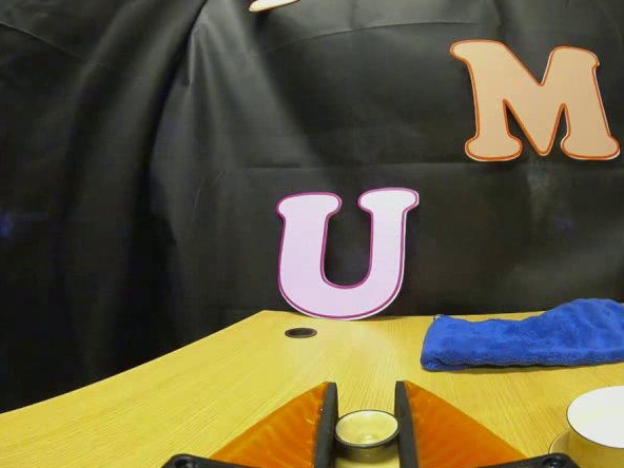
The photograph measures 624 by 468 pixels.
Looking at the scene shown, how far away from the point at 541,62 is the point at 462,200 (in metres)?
0.434

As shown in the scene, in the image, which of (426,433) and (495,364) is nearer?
(426,433)

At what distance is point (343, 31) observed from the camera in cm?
70.5

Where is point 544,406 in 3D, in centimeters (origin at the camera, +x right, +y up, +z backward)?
(22.3, -20.1, -23.7)

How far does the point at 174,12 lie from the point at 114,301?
0.808 metres

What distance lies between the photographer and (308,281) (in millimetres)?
721

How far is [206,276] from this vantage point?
0.737m

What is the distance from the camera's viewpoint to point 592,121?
1.686 feet

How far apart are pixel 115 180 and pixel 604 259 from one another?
106.1 cm

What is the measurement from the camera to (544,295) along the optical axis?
58.6cm

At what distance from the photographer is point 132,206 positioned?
644 millimetres

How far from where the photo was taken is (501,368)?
34.5 centimetres

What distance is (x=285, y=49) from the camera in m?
0.763

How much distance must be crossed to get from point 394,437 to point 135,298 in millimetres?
691

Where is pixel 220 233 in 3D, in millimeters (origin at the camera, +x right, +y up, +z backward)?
(-213, 1, -766)

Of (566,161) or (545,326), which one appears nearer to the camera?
(545,326)

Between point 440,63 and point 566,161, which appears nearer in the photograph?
point 566,161

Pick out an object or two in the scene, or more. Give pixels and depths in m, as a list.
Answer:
- wooden table [137,420]: 0.244 m
- teacup lid [367,432]: 0.103 m
- blue towel [538,335]: 0.352 m
